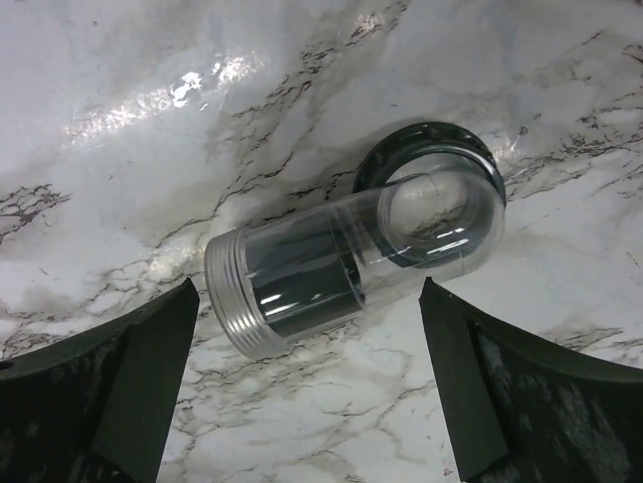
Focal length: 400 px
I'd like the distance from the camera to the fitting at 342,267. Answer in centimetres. 15 cm.
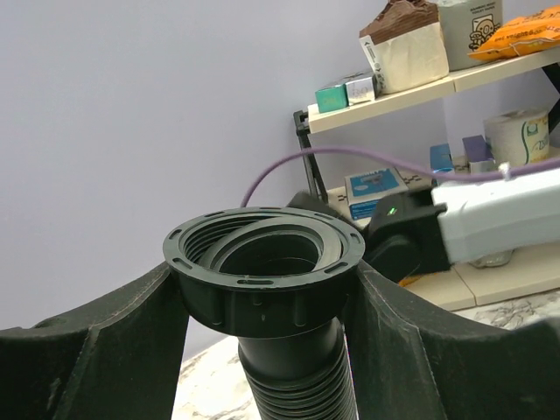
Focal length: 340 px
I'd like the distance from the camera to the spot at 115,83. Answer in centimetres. 63 cm.
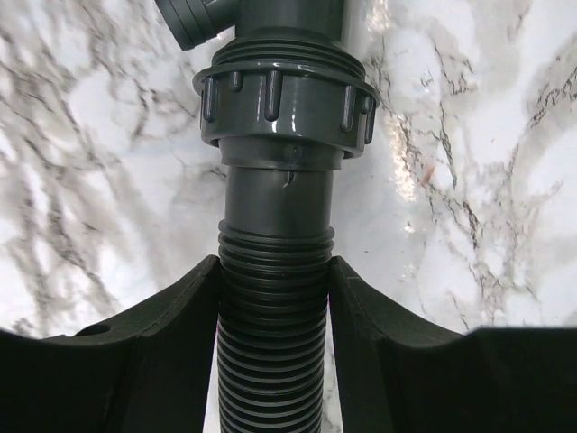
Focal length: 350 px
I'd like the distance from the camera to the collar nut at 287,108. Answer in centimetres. 10 cm.
